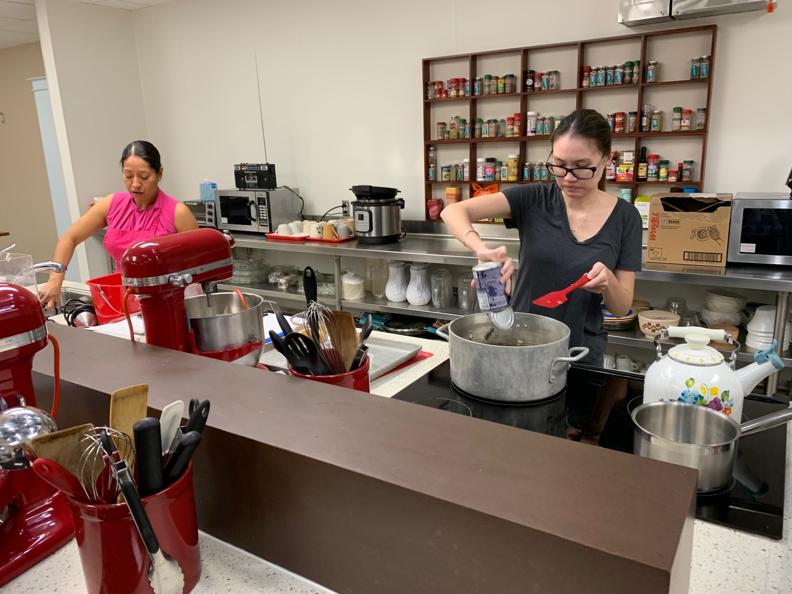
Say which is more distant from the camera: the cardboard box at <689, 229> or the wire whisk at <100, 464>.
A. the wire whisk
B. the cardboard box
B. the cardboard box

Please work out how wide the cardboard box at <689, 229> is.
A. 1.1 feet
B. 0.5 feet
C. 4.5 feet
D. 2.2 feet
A. 1.1 feet

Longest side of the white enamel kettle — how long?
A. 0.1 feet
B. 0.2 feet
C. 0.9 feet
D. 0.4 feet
C. 0.9 feet

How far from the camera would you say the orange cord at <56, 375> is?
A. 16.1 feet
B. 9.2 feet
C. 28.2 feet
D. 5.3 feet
D. 5.3 feet

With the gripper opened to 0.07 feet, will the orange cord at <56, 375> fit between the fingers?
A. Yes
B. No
A. Yes

